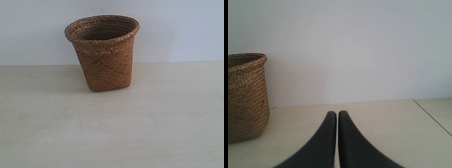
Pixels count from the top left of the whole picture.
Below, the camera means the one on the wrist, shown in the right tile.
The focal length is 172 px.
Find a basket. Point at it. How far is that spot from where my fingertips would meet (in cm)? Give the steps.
Where the fingertips would meet: pixel (338, 122), depth ≈ 12.0 cm
Basket: pixel (245, 96), depth ≈ 47.5 cm
Ahead = object depth − fingertip depth = 47.5 − 12.0 = 35.5 cm
Right of the fingertips ≈ -25.6 cm
Down from the fingertips ≈ 2.4 cm
Straight-line distance = √(ahead² + right² + down²) = √(35.5² + (-25.6)² + 2.4²) = 43.8 cm
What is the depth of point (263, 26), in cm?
59.2
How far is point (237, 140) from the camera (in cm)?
51.9
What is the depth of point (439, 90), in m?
0.741
